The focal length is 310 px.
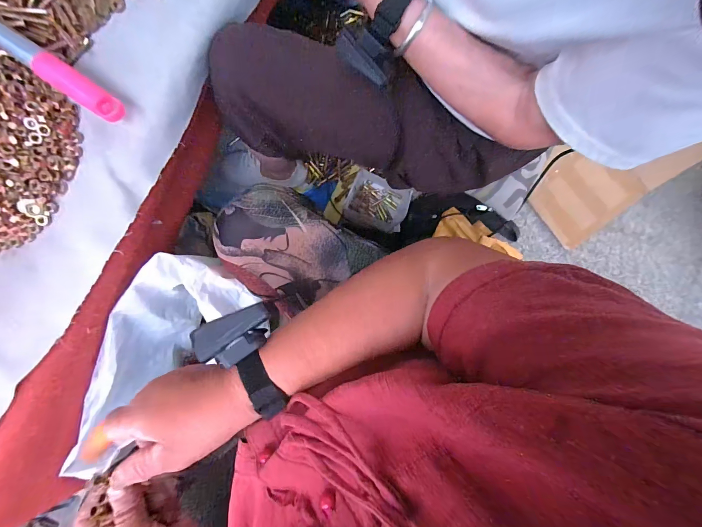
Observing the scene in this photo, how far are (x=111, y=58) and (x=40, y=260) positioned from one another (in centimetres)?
25.2

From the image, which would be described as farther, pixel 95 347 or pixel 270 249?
pixel 95 347

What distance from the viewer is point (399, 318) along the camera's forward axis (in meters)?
0.26

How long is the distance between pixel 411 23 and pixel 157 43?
30.1 cm

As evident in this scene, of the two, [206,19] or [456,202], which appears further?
[456,202]

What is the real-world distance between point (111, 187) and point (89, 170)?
31 mm

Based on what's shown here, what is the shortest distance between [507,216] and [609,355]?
0.48m

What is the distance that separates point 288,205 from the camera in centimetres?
38.7

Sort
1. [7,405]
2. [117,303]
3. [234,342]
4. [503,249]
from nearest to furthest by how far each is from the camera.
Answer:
[234,342] < [7,405] < [117,303] < [503,249]

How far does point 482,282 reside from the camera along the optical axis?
224mm

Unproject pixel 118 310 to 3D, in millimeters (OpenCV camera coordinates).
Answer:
(-326, 66, 433)

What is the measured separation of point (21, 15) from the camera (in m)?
0.35

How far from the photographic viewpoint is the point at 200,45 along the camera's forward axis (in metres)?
0.39

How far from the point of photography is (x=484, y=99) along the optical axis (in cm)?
31.7

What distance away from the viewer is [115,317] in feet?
1.43

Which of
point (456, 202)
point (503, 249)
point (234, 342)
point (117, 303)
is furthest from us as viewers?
point (456, 202)

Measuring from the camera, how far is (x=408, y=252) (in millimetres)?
284

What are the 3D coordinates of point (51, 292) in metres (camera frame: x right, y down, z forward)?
(-0.340, 0.033, 0.350)

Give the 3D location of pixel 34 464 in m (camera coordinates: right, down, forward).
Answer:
(-0.436, 0.276, 0.424)

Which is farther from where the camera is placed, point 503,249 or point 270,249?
point 503,249

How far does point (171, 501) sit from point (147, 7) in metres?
0.56

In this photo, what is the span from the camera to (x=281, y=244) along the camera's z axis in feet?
1.20

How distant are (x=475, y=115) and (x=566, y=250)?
2.182 feet
